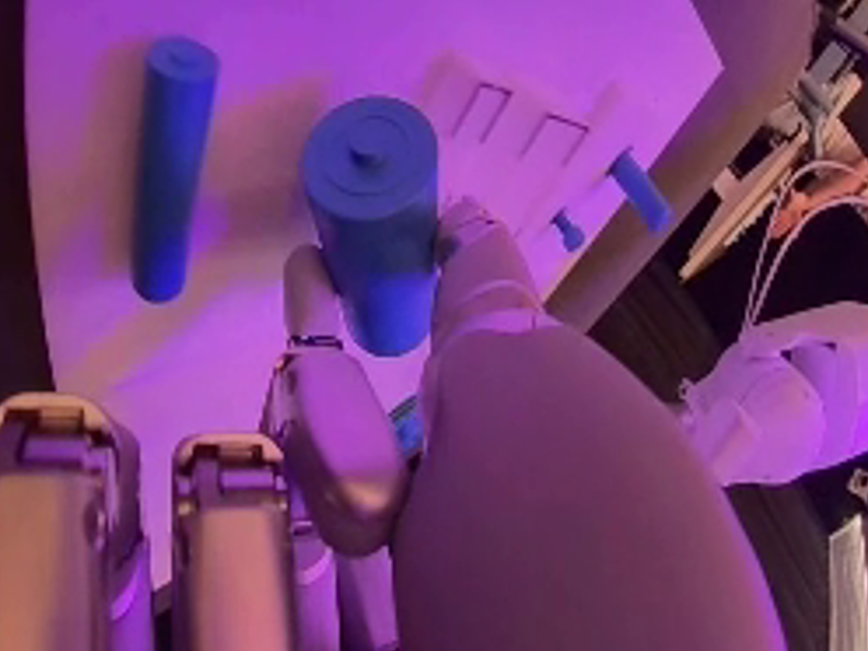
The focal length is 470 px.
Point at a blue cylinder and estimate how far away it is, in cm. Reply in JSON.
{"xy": [180, 75], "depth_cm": 7.1}
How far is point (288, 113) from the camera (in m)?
0.109
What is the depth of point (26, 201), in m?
0.078
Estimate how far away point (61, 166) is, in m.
0.078
